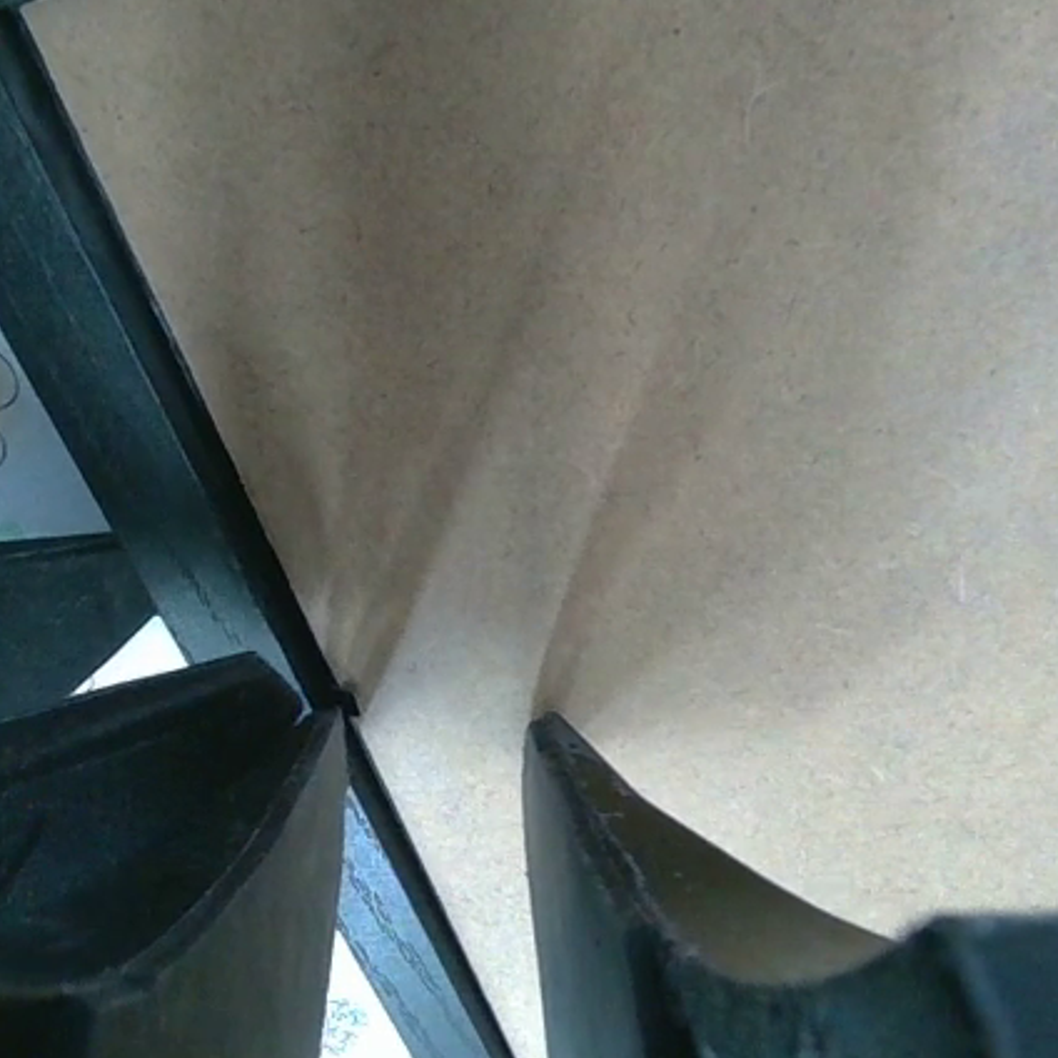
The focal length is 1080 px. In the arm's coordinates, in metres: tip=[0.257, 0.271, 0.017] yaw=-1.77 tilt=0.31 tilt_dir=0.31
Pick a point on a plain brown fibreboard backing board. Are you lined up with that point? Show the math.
Plain brown fibreboard backing board: pixel (842, 358)
Where the gripper would land: (435, 717)
Error right in the picture ≈ 0.045 m
Error up in the picture ≈ 0.056 m
Picture right, in the arm's axes = (cos(yaw), sin(yaw)) = (cos(-1.77), sin(-1.77)) = (-0.198, -0.980)
Picture up, in the arm's axes = (-sin(yaw), cos(yaw)) = (0.980, -0.198)
Move = error right × picture right + error up × picture up = 0.045 × (-0.198, -0.980) + 0.056 × (0.980, -0.198) = (0.046, -0.055) m
New position = tip + move = (0.257, 0.271) + (0.046, -0.055) = (0.303, 0.216) m
Length of the move = √(0.046² + (-0.055)²) = 0.072 m
Lined up (within 0.02 m)? 0.072 ≥ 0.02, so no
